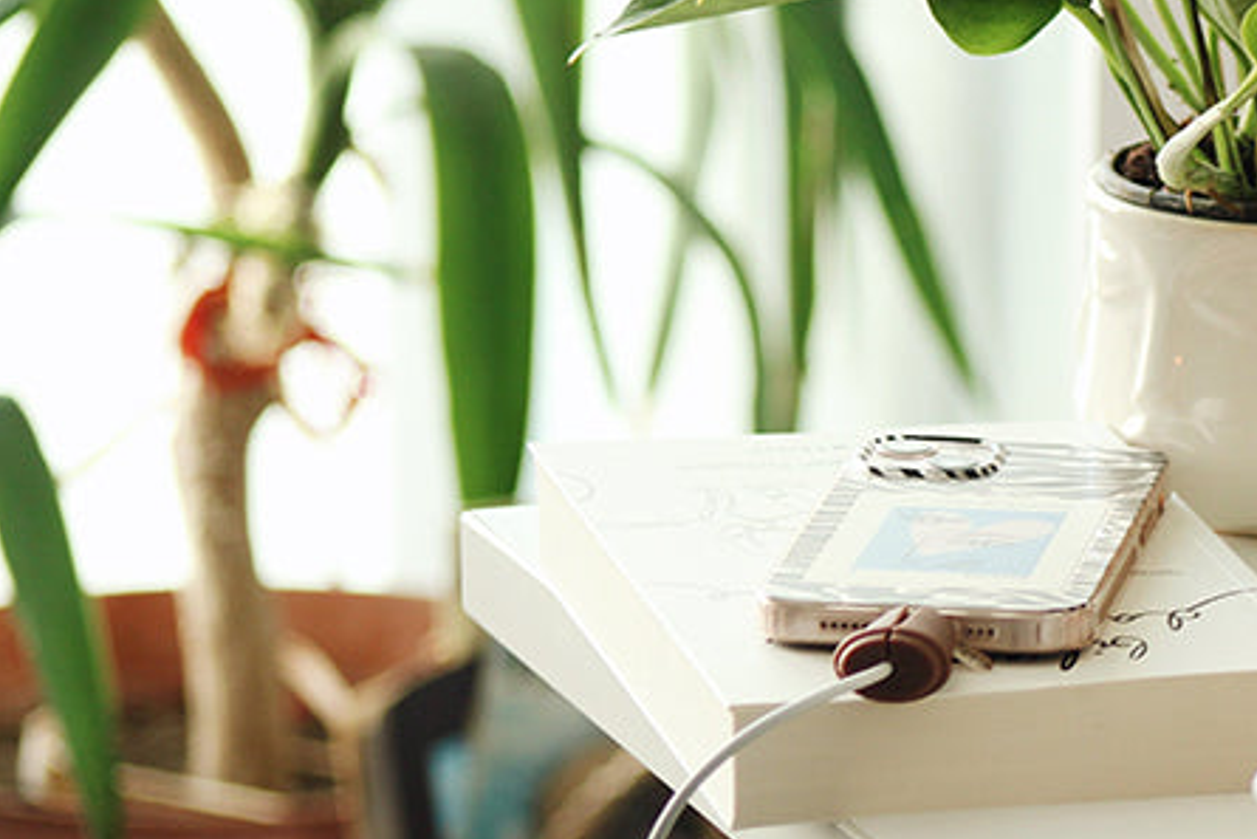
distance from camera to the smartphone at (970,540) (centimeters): 105.6
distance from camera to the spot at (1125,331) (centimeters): 116.3
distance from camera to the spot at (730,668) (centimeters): 99.7
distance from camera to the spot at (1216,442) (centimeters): 115.7
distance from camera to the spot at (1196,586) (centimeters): 105.9
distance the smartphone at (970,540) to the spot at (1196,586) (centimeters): 5.4
